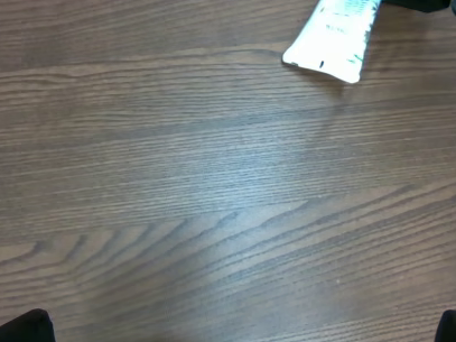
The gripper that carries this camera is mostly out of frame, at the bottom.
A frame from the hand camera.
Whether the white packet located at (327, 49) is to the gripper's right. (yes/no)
Yes
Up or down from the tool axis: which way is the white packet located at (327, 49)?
Up
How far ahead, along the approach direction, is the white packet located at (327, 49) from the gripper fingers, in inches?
Approximately 12.5 in
